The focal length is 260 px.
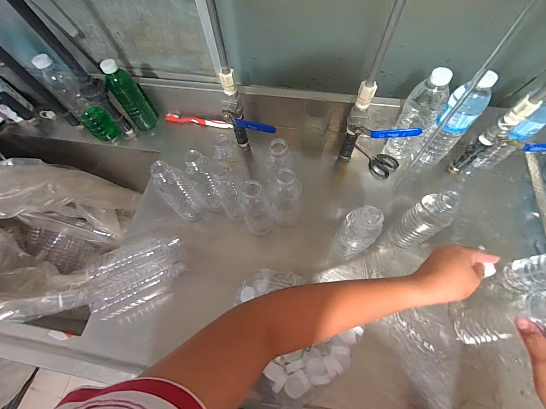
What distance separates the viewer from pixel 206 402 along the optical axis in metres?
0.248

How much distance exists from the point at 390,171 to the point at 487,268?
0.906 feet

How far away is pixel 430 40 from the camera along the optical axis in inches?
20.94

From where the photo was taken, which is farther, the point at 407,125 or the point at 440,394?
the point at 407,125

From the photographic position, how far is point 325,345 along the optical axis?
1.465ft

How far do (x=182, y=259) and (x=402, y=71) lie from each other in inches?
24.75

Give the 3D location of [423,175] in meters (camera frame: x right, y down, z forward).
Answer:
(0.362, -0.070, 0.619)

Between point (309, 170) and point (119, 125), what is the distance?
50.7 cm

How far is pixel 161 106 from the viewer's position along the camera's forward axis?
68.6cm

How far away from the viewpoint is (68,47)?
2.216 ft

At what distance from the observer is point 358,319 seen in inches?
12.54

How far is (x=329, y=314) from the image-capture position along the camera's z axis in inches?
12.29

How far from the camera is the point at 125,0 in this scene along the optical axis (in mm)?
591

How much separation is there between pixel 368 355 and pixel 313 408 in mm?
127

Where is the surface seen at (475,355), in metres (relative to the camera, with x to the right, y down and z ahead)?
(0.341, 0.255, 0.436)

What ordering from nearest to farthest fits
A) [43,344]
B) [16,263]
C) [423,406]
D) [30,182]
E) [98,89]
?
[423,406] → [43,344] → [98,89] → [30,182] → [16,263]

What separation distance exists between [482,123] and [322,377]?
60.6 cm

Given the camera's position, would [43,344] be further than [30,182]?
No

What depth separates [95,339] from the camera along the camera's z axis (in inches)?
19.46

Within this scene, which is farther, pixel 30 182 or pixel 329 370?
pixel 30 182

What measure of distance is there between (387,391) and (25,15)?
0.854 m

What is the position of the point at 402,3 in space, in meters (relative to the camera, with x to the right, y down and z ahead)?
(0.161, -0.252, 0.322)

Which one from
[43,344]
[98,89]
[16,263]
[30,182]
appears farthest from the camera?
[16,263]
